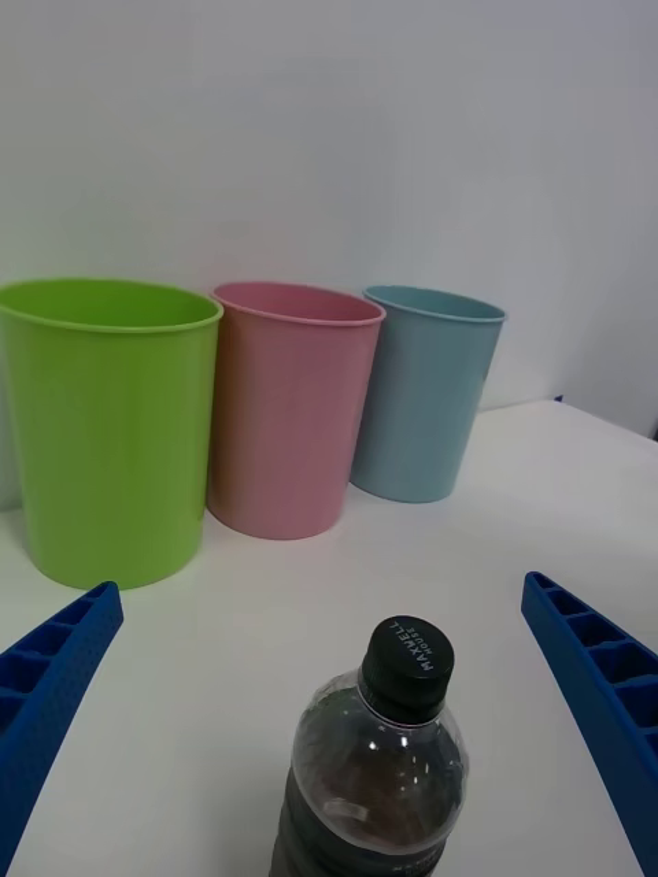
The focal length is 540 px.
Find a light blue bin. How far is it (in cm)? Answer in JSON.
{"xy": [431, 366], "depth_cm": 56.2}
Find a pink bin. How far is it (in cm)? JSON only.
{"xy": [291, 388], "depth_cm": 46.4}
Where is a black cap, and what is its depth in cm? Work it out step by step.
Location: (403, 668)
Edges: (390, 720), (423, 621)
Apparent span = sqrt((423 - 390)**2 + (720 - 621)**2) = 104 px
Physical span ~ 3.5 cm
Depth = focal length * physical span / apparent span = 540 * 3.5 / 104 = 18.2 cm
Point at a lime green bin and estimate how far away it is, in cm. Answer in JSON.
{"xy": [110, 413], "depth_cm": 37.3}
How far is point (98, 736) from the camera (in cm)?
33.3
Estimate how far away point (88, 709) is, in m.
0.349
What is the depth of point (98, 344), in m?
0.346
